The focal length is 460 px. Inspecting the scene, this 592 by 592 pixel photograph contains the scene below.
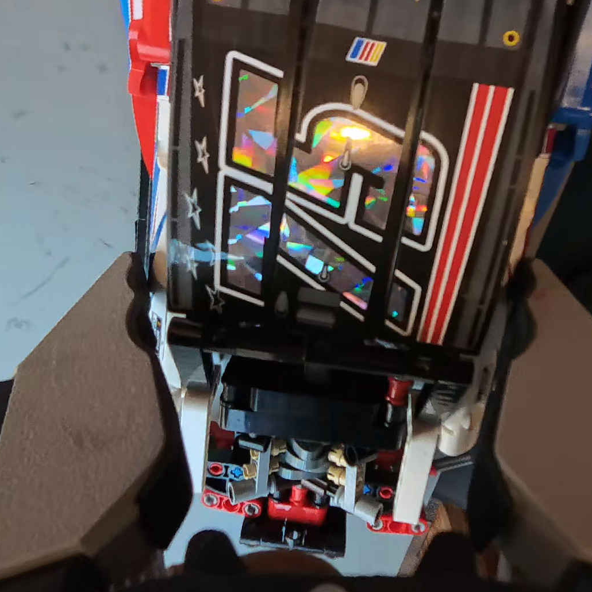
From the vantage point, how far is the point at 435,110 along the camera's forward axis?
0.091 meters

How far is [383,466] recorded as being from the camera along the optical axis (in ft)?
0.492

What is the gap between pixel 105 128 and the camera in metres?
0.165

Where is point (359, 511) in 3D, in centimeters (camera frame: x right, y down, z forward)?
(2.2, 7.2, 15.5)

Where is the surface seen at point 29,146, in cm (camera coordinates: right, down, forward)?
(-9.2, -5.3, 17.0)

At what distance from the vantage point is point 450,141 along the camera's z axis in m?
0.092

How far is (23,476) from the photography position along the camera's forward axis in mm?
72

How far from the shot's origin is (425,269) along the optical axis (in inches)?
3.99

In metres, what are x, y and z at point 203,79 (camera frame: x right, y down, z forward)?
(-0.018, -0.044, 0.095)

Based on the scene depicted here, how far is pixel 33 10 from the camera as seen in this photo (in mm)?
155

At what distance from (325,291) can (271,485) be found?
0.267ft

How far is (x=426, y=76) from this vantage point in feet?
0.294

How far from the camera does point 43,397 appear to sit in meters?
0.085
